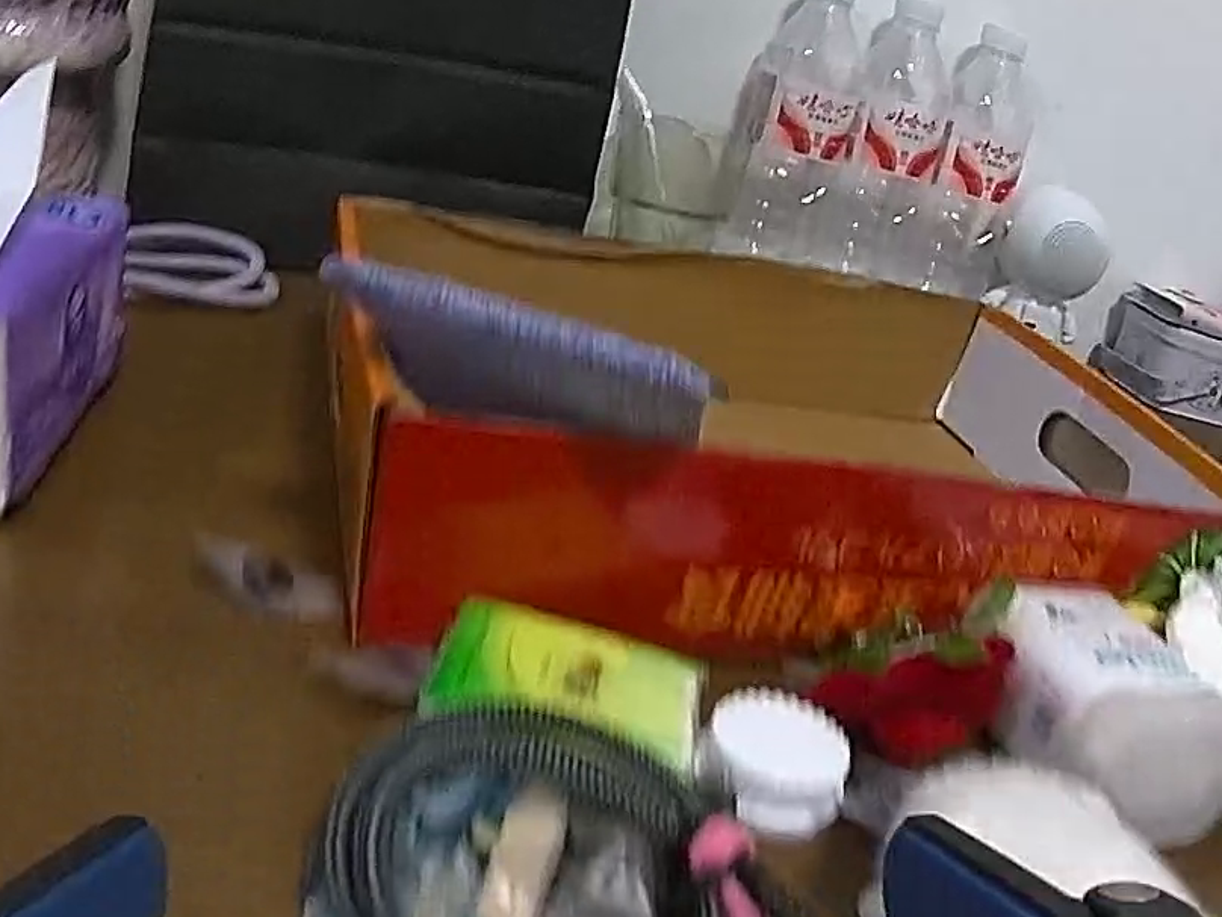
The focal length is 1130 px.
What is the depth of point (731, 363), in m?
0.525
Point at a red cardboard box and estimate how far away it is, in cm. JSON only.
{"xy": [831, 507], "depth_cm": 30.1}
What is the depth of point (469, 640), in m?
0.279
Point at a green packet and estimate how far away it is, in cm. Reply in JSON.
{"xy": [637, 692], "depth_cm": 27.8}
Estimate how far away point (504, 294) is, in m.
0.488
